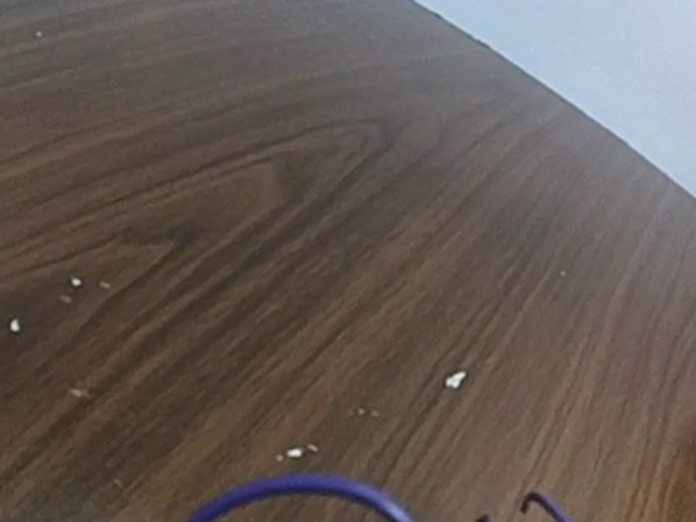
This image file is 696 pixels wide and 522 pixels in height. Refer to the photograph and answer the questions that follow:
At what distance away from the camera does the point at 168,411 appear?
0.139m

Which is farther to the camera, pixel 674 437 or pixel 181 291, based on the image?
pixel 674 437

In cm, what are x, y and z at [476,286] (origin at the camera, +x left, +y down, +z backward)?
(-4.7, 0.9, -22.5)

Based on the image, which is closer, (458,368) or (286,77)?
(458,368)

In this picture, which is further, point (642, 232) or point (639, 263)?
point (642, 232)

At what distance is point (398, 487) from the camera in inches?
5.81

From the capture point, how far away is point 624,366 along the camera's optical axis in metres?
0.227

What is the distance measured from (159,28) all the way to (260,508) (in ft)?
0.789

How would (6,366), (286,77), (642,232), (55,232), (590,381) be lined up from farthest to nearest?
1. (642,232)
2. (286,77)
3. (590,381)
4. (55,232)
5. (6,366)

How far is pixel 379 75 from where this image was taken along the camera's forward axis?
1.122 ft

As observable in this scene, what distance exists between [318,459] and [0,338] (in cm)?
8.2

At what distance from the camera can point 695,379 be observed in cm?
24.3

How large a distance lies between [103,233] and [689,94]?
0.488m

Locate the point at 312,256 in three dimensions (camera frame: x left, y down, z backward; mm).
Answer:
(11, -2, -202)

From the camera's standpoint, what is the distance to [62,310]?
14.8 centimetres

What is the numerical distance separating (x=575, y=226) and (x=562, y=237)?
0.072 ft

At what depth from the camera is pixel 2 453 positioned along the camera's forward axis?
4.51 inches

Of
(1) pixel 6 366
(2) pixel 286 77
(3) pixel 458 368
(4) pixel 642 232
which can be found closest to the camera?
(1) pixel 6 366

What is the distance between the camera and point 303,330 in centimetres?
17.5

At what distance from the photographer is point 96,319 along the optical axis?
0.493 feet

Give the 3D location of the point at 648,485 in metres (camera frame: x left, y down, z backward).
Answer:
(-0.099, 0.073, -0.181)

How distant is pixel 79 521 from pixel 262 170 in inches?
5.71

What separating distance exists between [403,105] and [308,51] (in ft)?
0.198
